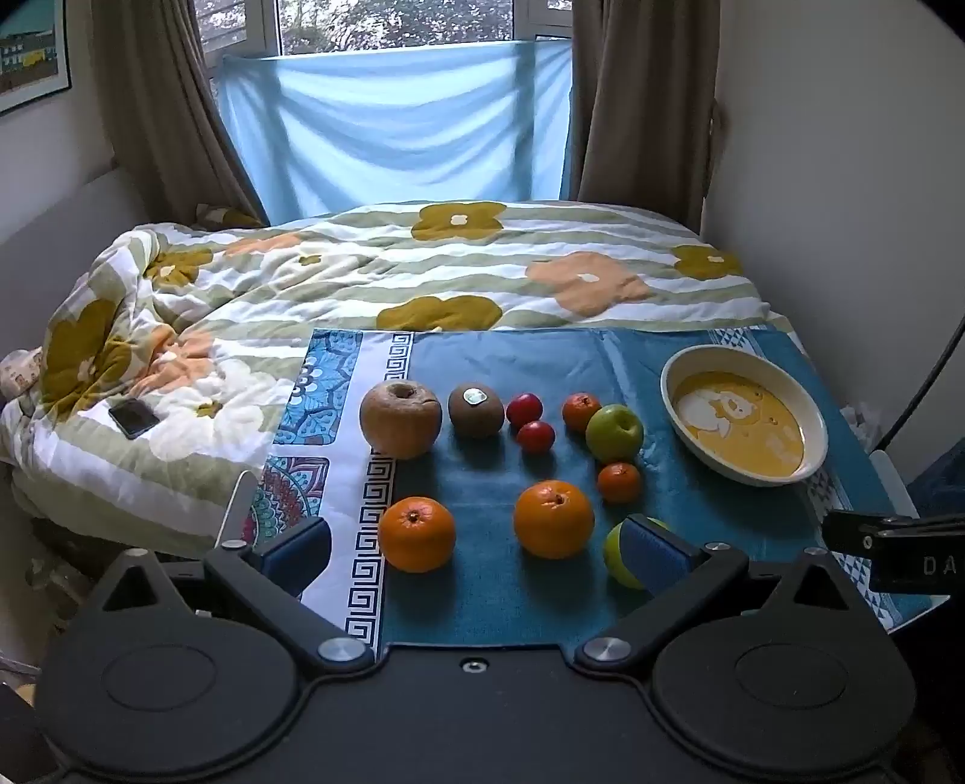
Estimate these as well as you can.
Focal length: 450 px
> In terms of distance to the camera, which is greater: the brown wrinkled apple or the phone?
phone
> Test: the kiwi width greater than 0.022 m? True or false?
true
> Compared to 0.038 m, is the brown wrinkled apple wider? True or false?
true
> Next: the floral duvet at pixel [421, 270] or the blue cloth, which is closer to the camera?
blue cloth
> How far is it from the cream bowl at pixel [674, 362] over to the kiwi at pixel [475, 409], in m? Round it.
0.22
